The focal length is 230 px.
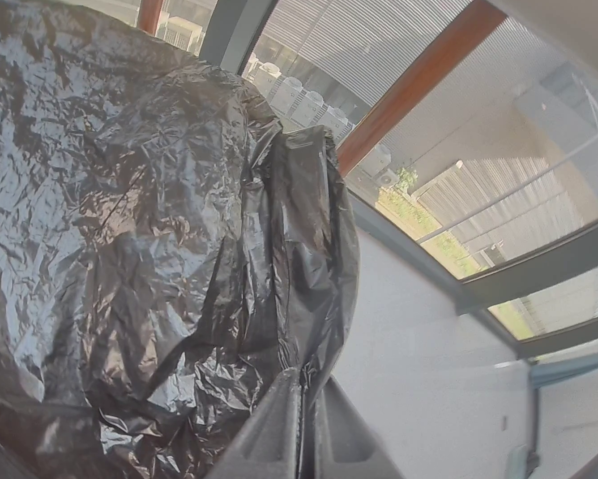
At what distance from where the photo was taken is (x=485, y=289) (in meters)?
0.91

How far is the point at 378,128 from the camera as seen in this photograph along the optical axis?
0.577ft

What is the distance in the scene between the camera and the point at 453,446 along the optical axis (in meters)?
0.67

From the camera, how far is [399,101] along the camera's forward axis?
154 mm

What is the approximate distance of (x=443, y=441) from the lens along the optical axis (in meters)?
0.66

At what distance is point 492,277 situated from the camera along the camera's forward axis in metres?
0.90

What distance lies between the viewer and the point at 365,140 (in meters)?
0.19

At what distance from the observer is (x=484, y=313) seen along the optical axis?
1.15 meters
